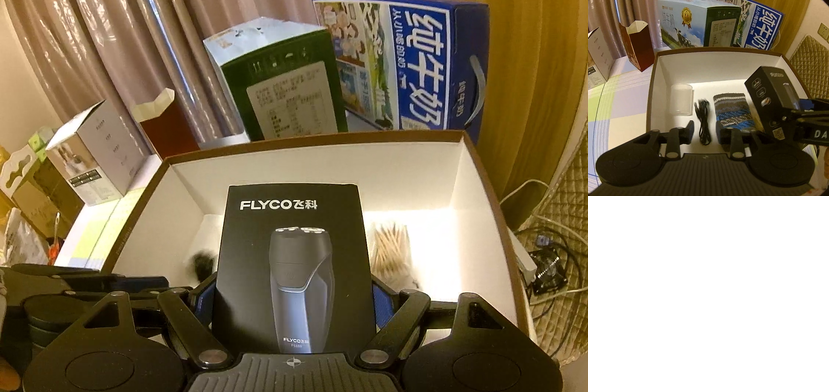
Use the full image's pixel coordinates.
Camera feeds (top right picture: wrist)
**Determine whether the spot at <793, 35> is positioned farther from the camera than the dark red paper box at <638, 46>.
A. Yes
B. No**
A.

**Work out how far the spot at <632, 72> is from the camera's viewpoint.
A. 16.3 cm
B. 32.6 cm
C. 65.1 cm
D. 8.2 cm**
B.

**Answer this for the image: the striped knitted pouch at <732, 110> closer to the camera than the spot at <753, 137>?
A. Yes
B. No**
B.

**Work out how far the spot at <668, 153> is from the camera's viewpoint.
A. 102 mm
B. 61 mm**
B.

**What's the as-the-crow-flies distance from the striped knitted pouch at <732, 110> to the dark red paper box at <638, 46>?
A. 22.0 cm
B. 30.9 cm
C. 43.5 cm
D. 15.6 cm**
B.

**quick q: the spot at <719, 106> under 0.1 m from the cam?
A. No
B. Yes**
A.

